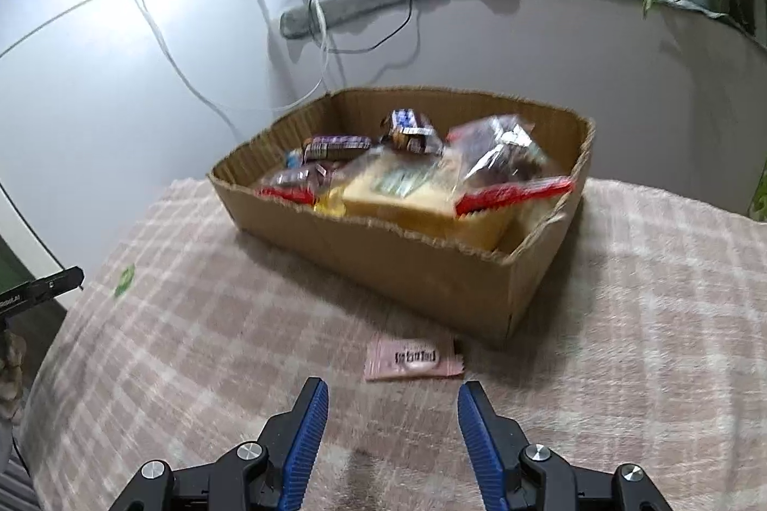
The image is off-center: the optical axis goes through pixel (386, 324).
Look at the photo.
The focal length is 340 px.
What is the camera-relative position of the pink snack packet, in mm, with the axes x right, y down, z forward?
[1, 28, 169]
